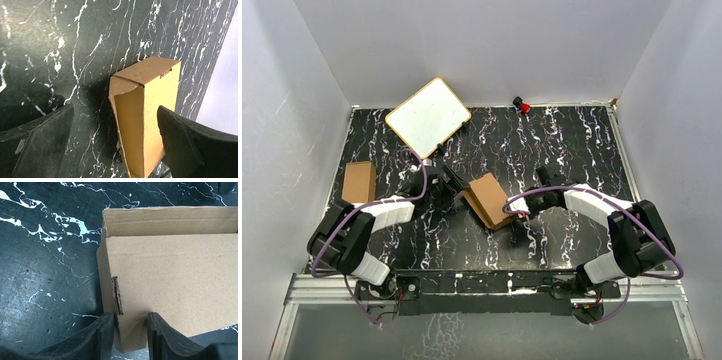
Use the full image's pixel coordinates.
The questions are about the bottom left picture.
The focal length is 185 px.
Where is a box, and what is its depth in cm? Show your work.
Pixel: (190, 279)
Edge pixels: (178, 206), (194, 335)
Apparent span = √((194 − 178)² + (335 − 206)²) = 130 px
Physical span ≈ 12.2 cm
Depth = focal length × physical span ÷ apparent span = 185 × 12.2 ÷ 130 = 17.4 cm
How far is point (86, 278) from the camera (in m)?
0.18
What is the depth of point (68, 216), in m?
0.18
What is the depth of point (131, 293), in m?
0.14
